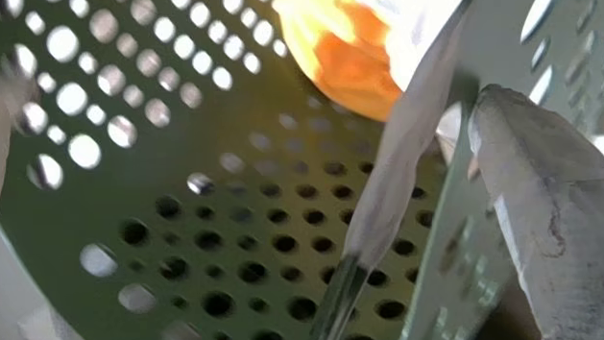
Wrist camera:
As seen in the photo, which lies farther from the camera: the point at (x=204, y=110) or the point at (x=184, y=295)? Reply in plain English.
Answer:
That would be the point at (x=204, y=110).
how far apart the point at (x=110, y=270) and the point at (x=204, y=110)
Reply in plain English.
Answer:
My estimate is 5.5 in.
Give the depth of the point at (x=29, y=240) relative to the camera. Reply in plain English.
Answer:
The point at (x=29, y=240) sits about 14.1 in away.
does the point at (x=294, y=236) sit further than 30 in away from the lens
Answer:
no
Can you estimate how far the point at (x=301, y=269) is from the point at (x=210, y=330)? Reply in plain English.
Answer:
I get 2.7 in.
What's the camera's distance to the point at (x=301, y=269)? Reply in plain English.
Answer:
Roughly 15.2 in from the viewpoint.
